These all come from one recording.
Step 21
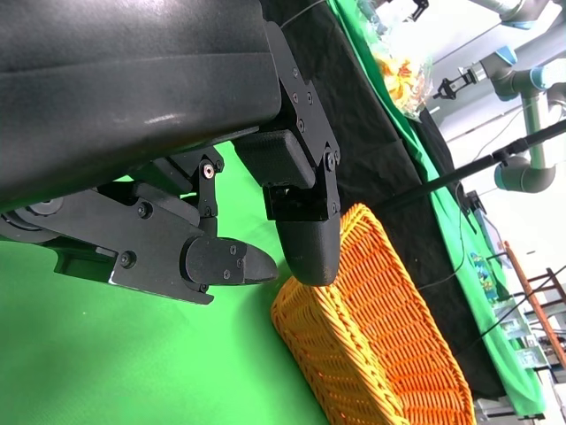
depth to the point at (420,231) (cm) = 83.8
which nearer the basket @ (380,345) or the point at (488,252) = basket @ (380,345)
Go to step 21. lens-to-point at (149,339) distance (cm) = 22.2
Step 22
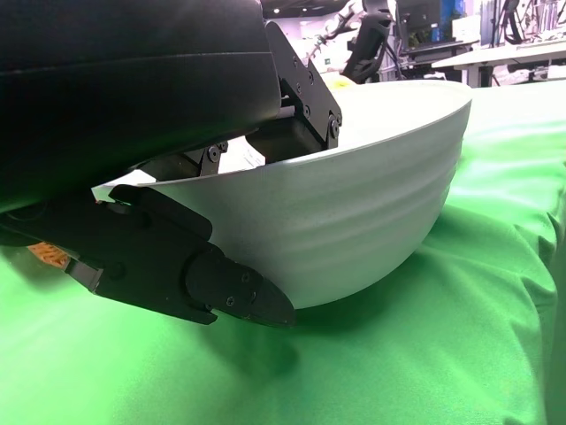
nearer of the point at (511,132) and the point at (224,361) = point at (224,361)
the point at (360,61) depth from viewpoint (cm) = 204.5
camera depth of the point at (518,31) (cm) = 377.0
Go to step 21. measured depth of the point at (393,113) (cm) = 79.3
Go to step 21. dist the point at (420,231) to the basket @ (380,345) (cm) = 47.2
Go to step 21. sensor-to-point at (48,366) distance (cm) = 17.5
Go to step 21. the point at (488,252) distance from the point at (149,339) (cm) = 136.3
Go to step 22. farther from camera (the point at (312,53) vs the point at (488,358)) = point at (312,53)
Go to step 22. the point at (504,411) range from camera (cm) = 12.4
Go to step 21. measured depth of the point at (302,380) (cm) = 31.9
